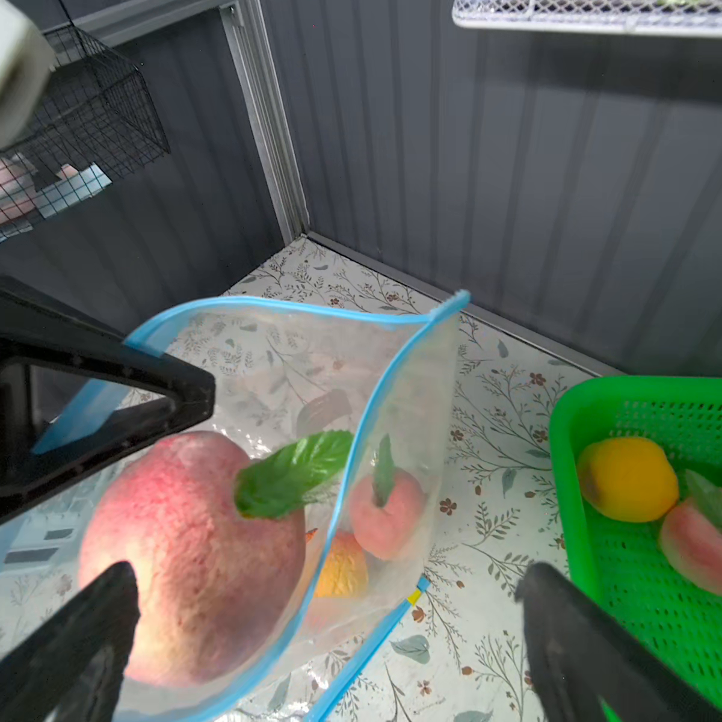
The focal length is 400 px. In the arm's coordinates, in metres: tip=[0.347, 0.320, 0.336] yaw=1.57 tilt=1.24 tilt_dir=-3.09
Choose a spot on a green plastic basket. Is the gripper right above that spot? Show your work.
Green plastic basket: pixel (562, 476)
Going straight down, the gripper lands at: (397, 719)
Offset right in the image ≈ 0.151 m
Offset up in the image ≈ 0.132 m
Image right, in the arm's axes = (cos(yaw), sin(yaw)) = (cos(1.57), sin(1.57)) = (0.001, 1.000)
Image up, in the arm's axes = (-sin(yaw), cos(yaw)) = (-1.000, 0.001)
Move = offset right × image right + offset up × image up = 0.151 × (0.001, 1.000) + 0.132 × (-1.000, 0.001) = (-0.132, 0.151) m
New position = tip + move = (0.347, 0.320) + (-0.132, 0.151) = (0.215, 0.471) m
Length of the move = √((-0.132)² + 0.151²) = 0.201 m
Lined up (within 0.02 m)? 0.201 ≥ 0.02, so no
